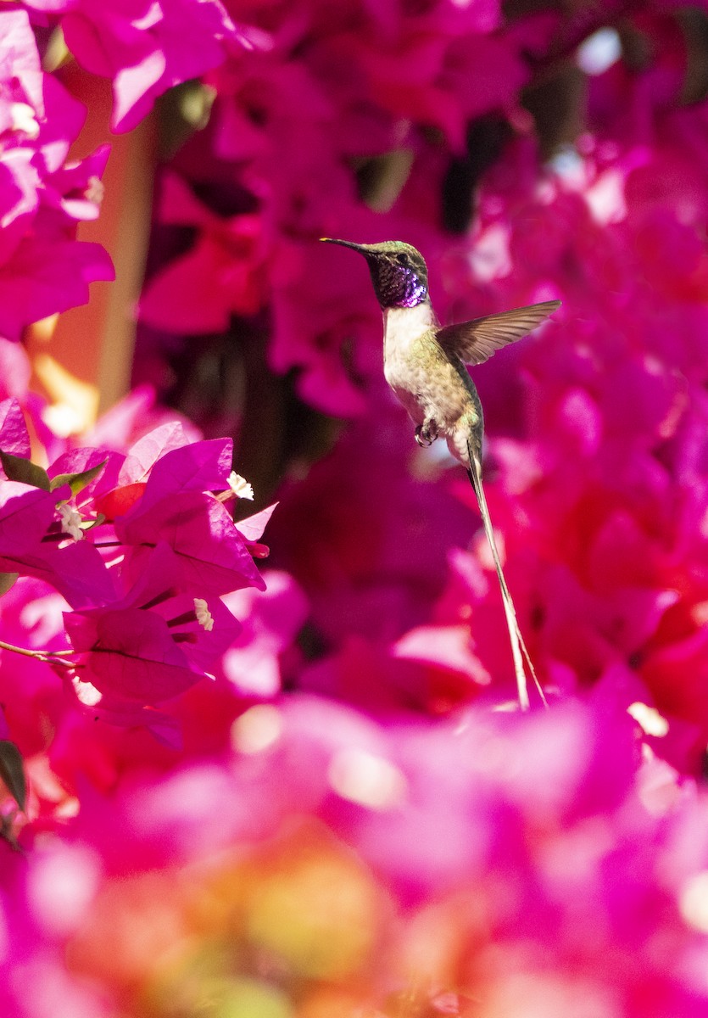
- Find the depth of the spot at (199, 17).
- 57.8cm
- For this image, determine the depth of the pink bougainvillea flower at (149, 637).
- 47.7cm
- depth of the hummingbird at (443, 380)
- 42.1cm
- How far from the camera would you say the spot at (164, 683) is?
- 48.3cm
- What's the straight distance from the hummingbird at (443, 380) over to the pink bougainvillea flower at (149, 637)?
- 11.8cm
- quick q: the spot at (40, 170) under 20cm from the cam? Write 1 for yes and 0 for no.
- 0
